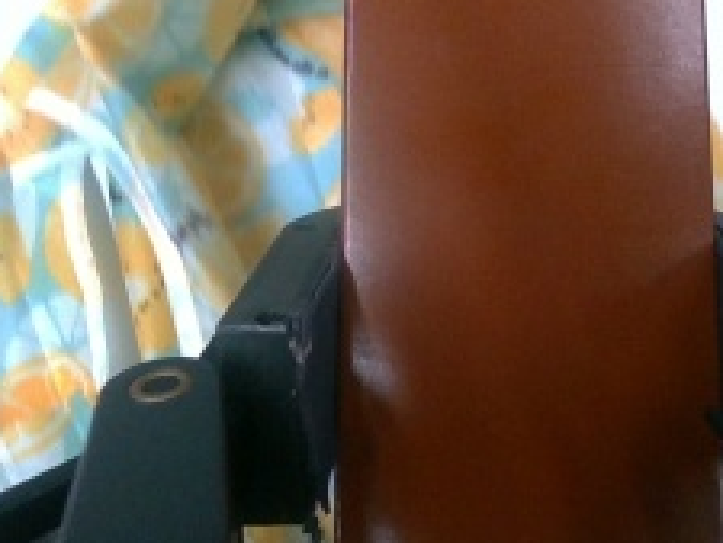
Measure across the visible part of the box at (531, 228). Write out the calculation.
Actual span: about 4.1 cm
Edge pixels: (345, 228), (711, 228)
Span in pixels = 711 - 345 = 366 px
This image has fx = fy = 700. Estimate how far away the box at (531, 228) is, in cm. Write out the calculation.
Distance from the camera = focal length * actual span / span in pixels = 700 * 4.1 / 366 = 7.8 cm
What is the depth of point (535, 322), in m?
0.077
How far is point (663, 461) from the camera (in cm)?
7.6
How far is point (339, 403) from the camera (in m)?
0.076
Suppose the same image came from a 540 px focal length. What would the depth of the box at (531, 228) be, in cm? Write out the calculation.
Distance from the camera = focal length * actual span / span in pixels = 540 * 4.1 / 366 = 6.0 cm
